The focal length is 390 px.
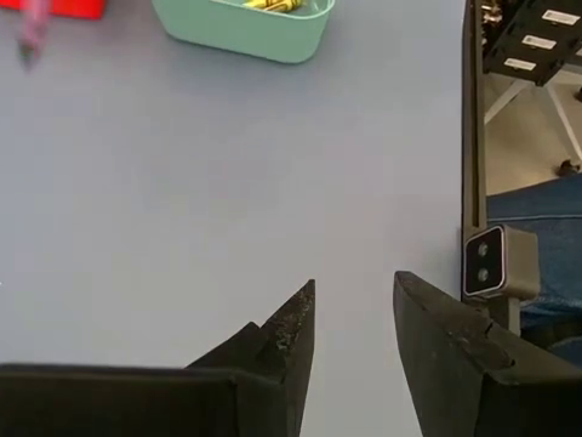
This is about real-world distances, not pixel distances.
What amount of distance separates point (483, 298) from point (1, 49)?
16.57 inches

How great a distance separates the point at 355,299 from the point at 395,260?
1.74 inches

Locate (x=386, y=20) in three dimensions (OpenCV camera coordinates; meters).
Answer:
(0.095, -0.197, 0.387)

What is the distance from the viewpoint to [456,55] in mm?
379

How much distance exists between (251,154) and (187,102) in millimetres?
72

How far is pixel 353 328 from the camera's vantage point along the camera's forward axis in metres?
0.27

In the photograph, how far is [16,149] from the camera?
0.982 ft

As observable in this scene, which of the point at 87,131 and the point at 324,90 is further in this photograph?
the point at 324,90

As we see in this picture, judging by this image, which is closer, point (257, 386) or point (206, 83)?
point (257, 386)

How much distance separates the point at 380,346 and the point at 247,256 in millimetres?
112

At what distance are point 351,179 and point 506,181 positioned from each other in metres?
1.36

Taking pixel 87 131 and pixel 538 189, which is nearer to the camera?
pixel 87 131

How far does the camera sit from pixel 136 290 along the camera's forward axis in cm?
26.8

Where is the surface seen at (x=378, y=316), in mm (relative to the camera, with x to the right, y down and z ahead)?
(63, 69, 275)

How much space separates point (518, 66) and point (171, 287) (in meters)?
0.69

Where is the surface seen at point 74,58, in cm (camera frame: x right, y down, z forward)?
(-18.1, -13.3, 33.5)

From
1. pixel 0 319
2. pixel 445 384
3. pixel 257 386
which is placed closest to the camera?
pixel 257 386

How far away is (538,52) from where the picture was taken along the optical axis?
2.045 ft

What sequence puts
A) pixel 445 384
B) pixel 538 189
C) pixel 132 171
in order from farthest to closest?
pixel 538 189 > pixel 132 171 > pixel 445 384

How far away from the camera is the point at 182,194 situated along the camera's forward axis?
11.71 inches

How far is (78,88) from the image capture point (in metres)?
0.33

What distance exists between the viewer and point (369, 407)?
0.25 m

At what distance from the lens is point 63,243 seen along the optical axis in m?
0.28
